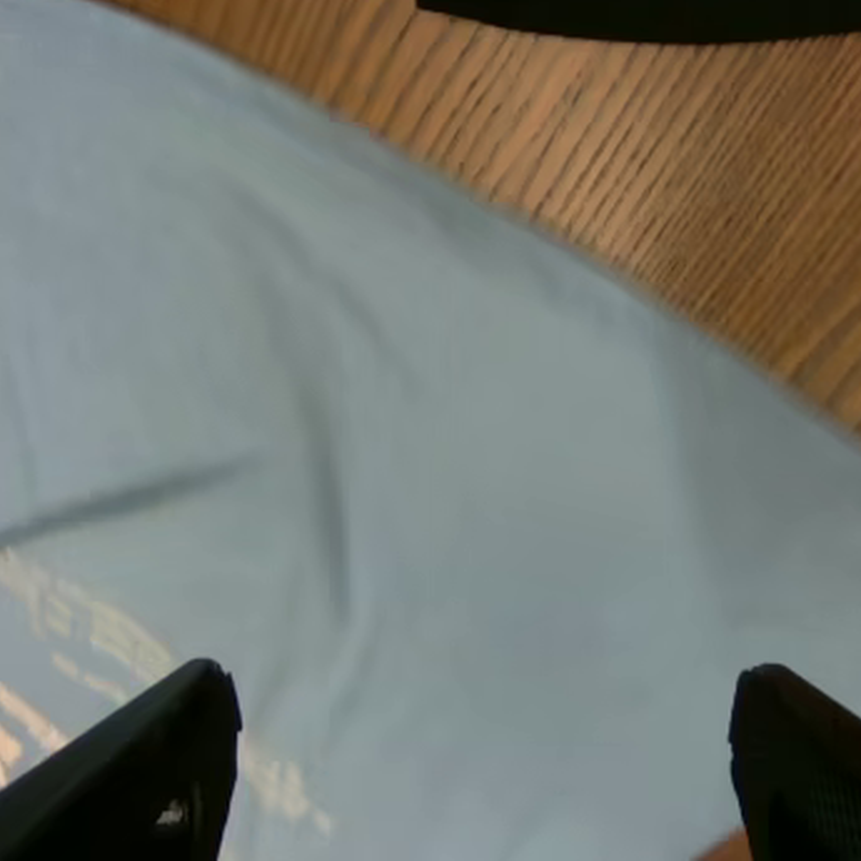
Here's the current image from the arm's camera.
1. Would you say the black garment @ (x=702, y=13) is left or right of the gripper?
right
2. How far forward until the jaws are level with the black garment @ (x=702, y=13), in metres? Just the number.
0.163
